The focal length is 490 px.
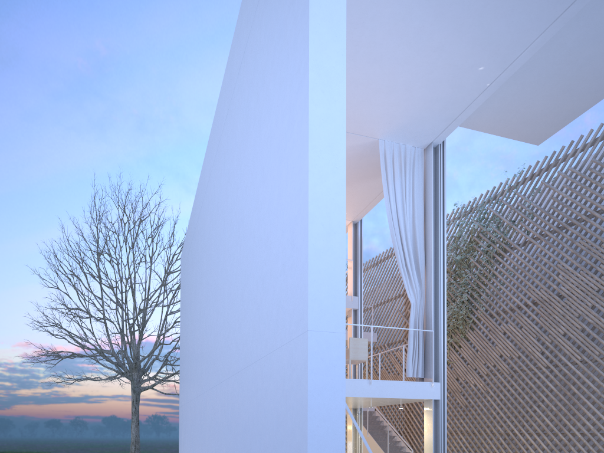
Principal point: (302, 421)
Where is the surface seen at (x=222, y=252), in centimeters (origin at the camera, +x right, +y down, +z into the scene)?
(-76, -162, 466)

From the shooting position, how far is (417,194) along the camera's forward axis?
15.7 ft

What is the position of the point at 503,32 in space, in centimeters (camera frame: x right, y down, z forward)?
(142, -274, 342)

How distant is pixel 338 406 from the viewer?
231 centimetres

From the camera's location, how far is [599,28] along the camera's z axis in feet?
12.0

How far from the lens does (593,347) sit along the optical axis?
5.09 metres

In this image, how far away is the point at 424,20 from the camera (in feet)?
10.9

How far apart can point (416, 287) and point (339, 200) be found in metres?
2.62

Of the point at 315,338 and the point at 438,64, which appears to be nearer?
the point at 315,338

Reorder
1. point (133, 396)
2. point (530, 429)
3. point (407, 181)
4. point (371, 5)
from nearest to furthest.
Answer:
point (371, 5) < point (407, 181) < point (530, 429) < point (133, 396)

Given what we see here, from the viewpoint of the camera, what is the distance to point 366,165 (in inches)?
202

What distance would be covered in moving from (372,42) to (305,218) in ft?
7.20

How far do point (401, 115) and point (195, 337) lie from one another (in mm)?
3799

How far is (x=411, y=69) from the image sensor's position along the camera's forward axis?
378 centimetres

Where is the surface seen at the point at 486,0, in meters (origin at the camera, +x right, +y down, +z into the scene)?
(1.21, -2.75, 3.17)

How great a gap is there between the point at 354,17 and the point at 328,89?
154cm

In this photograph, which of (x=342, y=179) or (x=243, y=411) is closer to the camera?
(x=342, y=179)

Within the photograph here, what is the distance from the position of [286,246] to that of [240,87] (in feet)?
7.26

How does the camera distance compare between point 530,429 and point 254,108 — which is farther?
point 530,429

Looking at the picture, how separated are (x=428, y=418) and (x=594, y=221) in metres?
2.84

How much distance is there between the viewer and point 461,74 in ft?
12.6

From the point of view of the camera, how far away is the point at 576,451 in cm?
524

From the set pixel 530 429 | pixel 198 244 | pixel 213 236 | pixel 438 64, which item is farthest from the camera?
pixel 198 244
